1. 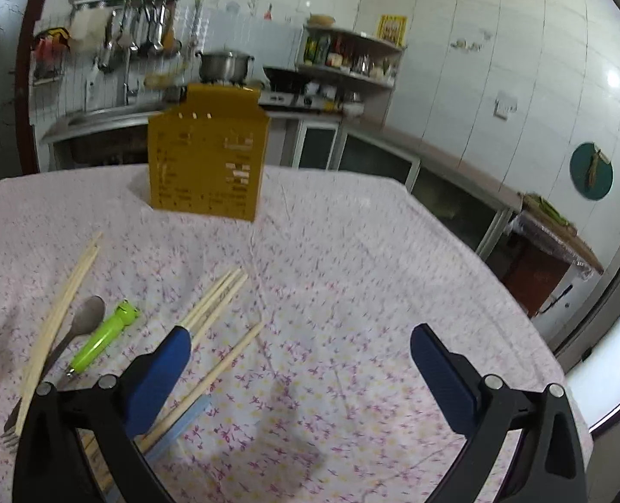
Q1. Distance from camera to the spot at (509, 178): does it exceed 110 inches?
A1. No

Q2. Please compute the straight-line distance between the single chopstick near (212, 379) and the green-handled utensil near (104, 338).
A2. 3.7 inches

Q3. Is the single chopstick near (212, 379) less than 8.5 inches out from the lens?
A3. Yes

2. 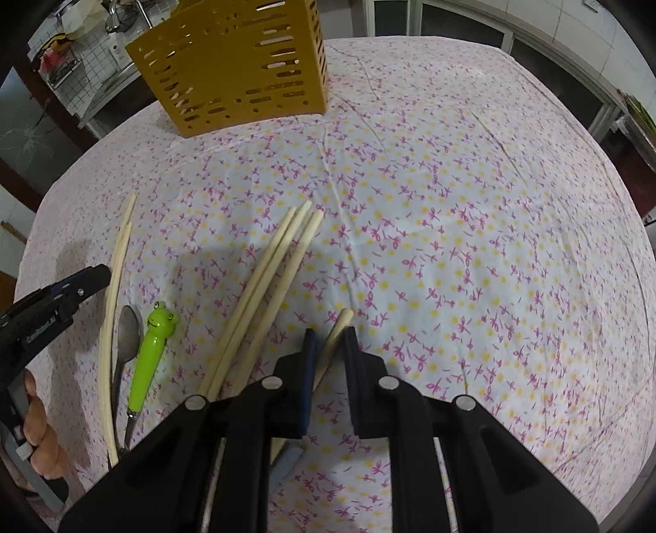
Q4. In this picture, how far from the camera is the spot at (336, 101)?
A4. 7.6 inches

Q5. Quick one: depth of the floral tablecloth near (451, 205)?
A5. 5.6 inches

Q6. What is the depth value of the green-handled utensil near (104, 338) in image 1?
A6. 6.1 inches

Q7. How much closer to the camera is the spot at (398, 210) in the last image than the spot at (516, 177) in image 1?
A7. 44.4 inches

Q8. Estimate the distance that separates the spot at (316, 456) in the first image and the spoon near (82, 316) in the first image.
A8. 8.7 inches

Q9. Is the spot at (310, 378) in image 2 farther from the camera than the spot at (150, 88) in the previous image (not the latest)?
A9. No

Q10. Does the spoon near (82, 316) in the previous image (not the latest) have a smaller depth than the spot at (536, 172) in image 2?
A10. No

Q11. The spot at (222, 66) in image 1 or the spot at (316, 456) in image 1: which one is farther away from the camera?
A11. The spot at (222, 66) in image 1

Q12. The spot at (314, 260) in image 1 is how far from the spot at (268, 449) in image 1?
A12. 8.2 inches

